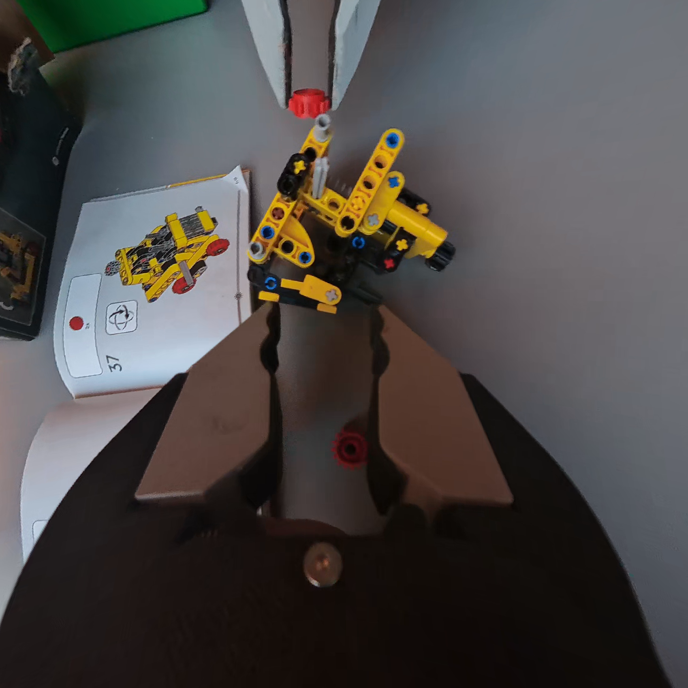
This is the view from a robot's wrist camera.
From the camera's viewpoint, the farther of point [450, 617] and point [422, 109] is point [422, 109].
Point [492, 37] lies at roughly 18.8 cm from the camera.
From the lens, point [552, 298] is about 15.7 cm away.
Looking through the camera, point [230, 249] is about 16.3 cm away.
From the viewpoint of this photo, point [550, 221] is 16.4 cm away.
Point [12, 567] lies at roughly 14.9 cm from the camera.
